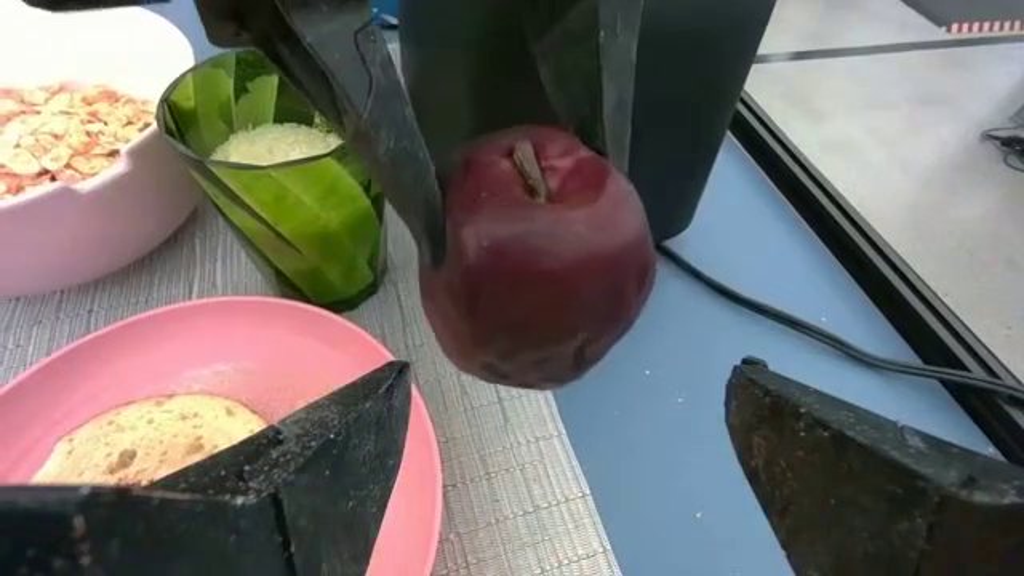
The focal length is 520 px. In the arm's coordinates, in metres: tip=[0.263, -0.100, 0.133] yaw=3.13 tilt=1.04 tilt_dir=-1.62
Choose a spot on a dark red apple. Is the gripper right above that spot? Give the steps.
Dark red apple: at (535, 293)
Where the gripper would land: (518, 539)
Error right in the picture ≈ -0.005 m (measured in the arm's xy plane; from this camera angle, the point appears right of the landing spot)
Error up in the picture ≈ 0.020 m
Picture right, in the arm's axes = (cos(yaw), sin(yaw)) = (cos(3.13), sin(3.13)) = (-1.000, 0.012)
Picture up, in the arm's axes = (-sin(yaw), cos(yaw)) = (-0.012, -1.000)
Move = error right × picture right + error up × picture up = -0.005 × (-1.000, 0.012) + 0.020 × (-0.012, -1.000) = (0.005, -0.020) m
New position = tip + move = (0.263, -0.100) + (0.005, -0.020) = (0.268, -0.120) m
Length of the move = √(0.005² + (-0.020)²) = 0.021 m
Lined up (within 0.02 m)? 0.021 ≥ 0.02, so no
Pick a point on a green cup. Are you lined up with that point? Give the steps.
Green cup: at (300, 207)
Where the gripper would land: (518, 539)
Error right in the picture ≈ -0.093 m
Error up in the picture ≈ 0.102 m
Picture right, in the arm's axes = (cos(yaw), sin(yaw)) = (cos(3.13), sin(3.13)) = (-1.000, 0.012)
Picture up, in the arm's axes = (-sin(yaw), cos(yaw)) = (-0.012, -1.000)
Move = error right × picture right + error up × picture up = -0.093 × (-1.000, 0.012) + 0.102 × (-0.012, -1.000) = (0.092, -0.103) m
New position = tip + move = (0.263, -0.100) + (0.092, -0.103) = (0.355, -0.203) m
Length of the move = √(0.092² + (-0.103)²) = 0.138 m
Lined up (within 0.02 m)? 0.138 ≥ 0.02, so no
